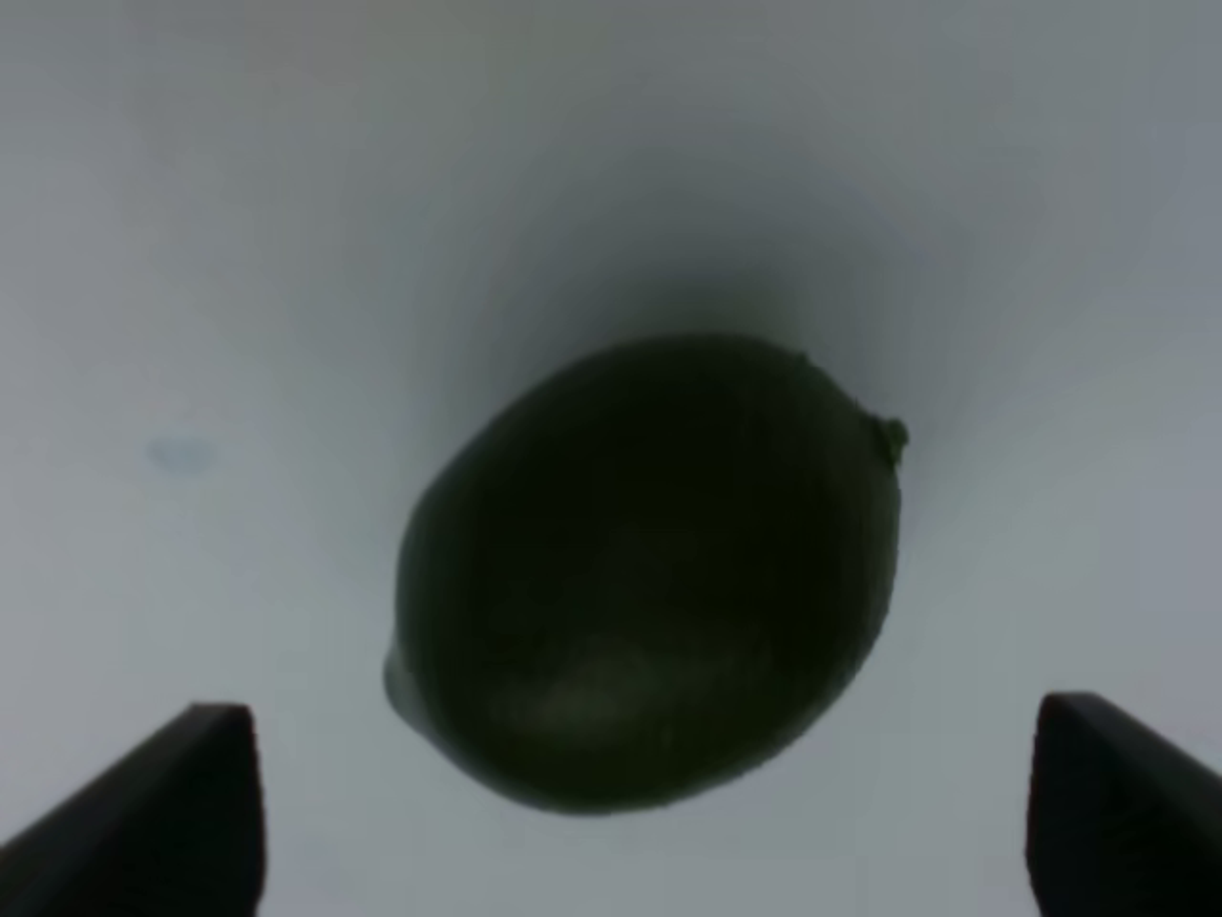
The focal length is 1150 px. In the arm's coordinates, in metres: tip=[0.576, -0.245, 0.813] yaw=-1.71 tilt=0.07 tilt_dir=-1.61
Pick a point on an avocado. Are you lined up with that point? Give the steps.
Avocado: at (648, 568)
Where the gripper would land: (632, 651)
Error right in the picture ≈ 0.003 m
Error up in the picture ≈ 0.008 m
Picture right, in the arm's axes = (cos(yaw), sin(yaw)) = (cos(-1.71), sin(-1.71)) = (-0.139, -0.990)
Picture up, in the arm's axes = (-sin(yaw), cos(yaw)) = (0.990, -0.139)
Move = error right × picture right + error up × picture up = 0.003 × (-0.139, -0.990) + 0.008 × (0.990, -0.139) = (0.008, -0.004) m
Target = tip + move = (0.576, -0.245) + (0.008, -0.004) = (0.584, -0.249) m
Length of the move = √(0.008² + (-0.004)²) = 0.009 m
Lined up (within 0.02 m)? 0.009 < 0.02, so yes
